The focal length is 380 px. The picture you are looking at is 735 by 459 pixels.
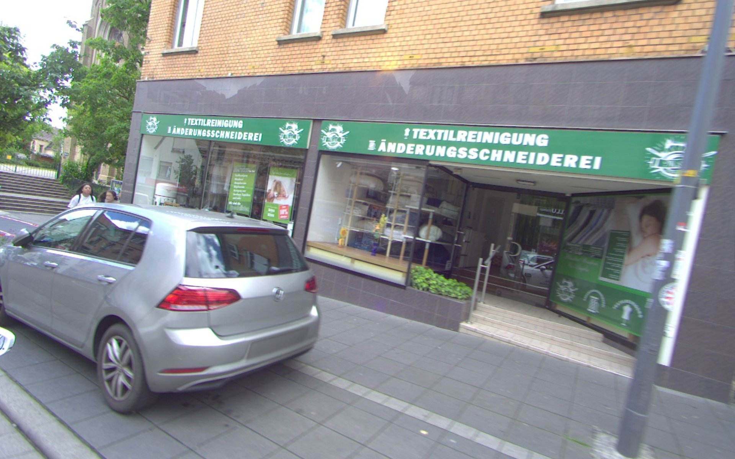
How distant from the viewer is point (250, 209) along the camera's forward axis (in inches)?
387

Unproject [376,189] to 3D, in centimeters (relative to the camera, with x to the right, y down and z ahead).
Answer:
(16, -107, 834)

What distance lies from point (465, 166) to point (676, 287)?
11.6 feet

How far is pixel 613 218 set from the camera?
5970 millimetres

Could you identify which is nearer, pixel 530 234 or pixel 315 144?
pixel 315 144

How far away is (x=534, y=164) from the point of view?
533 cm

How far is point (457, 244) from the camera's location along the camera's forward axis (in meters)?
8.02

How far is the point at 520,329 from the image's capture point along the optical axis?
5.78 meters

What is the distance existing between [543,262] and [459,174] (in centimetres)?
618

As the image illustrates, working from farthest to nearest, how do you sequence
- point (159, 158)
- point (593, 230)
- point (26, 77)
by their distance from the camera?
point (159, 158) > point (26, 77) > point (593, 230)

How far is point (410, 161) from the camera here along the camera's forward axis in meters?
6.35

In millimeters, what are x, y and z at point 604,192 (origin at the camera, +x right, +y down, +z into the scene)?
(3848, -741, 6174)

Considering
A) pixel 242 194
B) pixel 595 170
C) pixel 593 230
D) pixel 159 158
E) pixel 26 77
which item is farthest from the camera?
pixel 159 158

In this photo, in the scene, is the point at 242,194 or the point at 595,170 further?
the point at 242,194

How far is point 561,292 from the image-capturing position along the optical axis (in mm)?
6905

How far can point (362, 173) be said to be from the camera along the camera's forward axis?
8.55 meters

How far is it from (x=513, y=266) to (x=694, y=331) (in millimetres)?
7446

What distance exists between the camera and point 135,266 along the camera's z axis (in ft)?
9.27

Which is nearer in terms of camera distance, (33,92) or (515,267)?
(33,92)

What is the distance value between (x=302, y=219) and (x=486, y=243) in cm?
699

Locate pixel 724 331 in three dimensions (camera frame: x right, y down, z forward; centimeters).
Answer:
(401, 99, 426)

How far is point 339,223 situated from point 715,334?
20.6ft

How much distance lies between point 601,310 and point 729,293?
1766 mm
